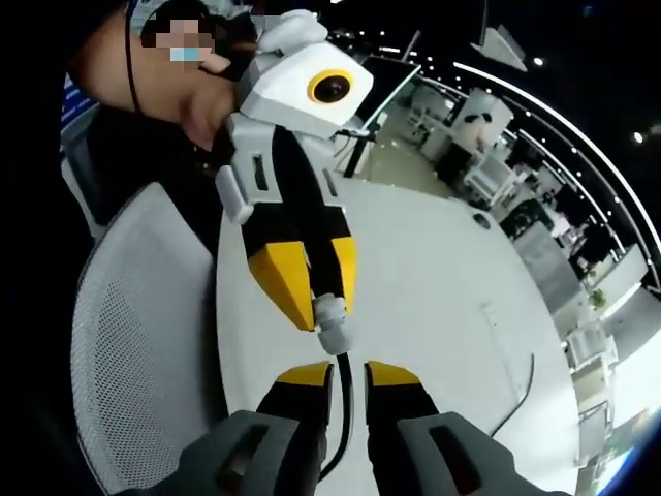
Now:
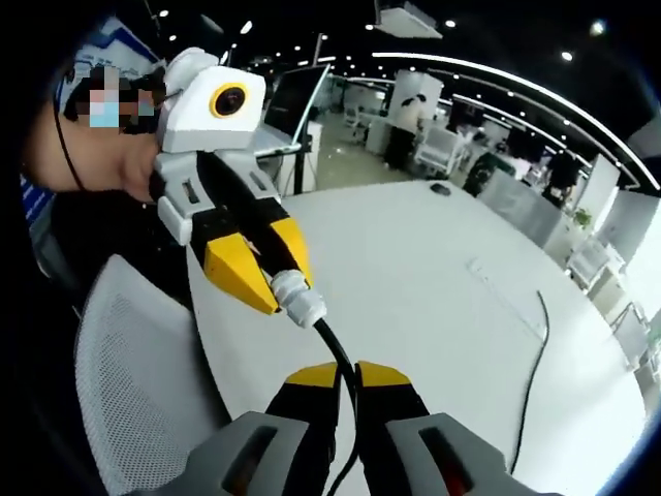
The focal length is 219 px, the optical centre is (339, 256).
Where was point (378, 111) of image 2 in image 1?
[443, 119]
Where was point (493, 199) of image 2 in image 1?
[524, 247]
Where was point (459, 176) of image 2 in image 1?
[500, 210]
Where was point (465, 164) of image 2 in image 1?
[509, 202]
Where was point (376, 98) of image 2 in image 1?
[444, 106]
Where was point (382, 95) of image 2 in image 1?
[451, 105]
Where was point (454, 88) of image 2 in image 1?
[523, 124]
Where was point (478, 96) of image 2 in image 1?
[543, 140]
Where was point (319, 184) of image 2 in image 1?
[366, 170]
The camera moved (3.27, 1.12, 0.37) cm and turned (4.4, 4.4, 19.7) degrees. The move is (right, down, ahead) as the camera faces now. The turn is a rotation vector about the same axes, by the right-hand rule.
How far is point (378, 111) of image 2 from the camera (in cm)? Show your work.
Match in image 1: (443, 119)
Lens distortion: too large to triangulate
Depth ≈ 440.4 cm
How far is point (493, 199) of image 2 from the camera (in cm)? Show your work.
Match in image 1: (524, 247)
Lens distortion: too large to triangulate
Depth ≈ 87.8 cm
